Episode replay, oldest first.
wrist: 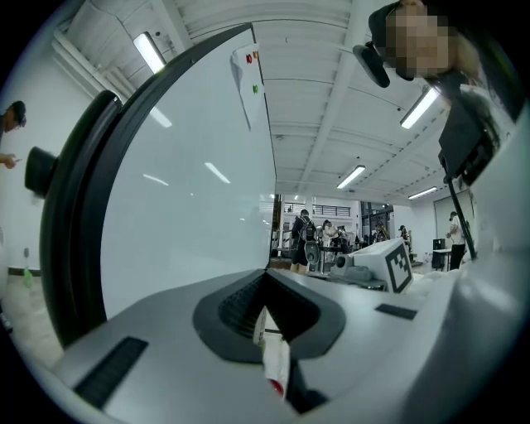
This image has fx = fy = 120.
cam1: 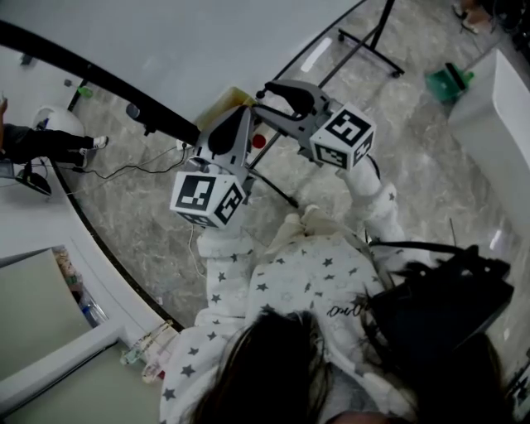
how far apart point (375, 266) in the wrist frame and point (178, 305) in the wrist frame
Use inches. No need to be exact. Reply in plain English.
Straight-line distance, point (375, 266) in the wrist frame to point (178, 305) in the wrist frame: 7 inches.
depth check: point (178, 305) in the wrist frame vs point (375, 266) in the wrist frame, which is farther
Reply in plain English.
Ranking point (178, 305) in the wrist frame and point (375, 266) in the wrist frame by depth, the farther comes out as point (375, 266) in the wrist frame.
